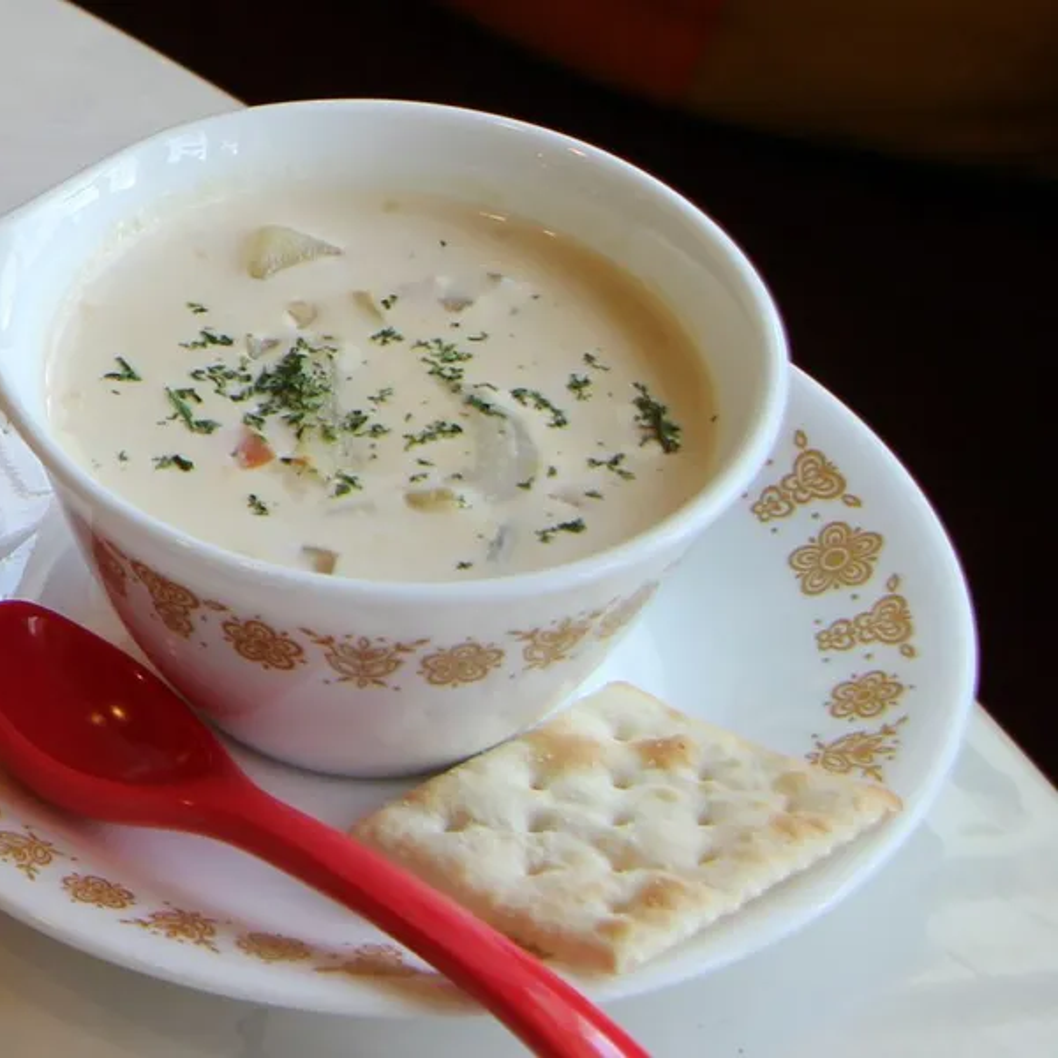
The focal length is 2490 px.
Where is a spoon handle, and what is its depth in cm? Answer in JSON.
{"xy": [425, 926], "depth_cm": 30.2}
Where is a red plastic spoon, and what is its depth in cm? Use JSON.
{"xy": [205, 792], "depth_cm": 32.6}
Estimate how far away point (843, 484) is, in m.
0.384
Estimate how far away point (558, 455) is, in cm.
34.9
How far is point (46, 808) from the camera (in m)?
0.332
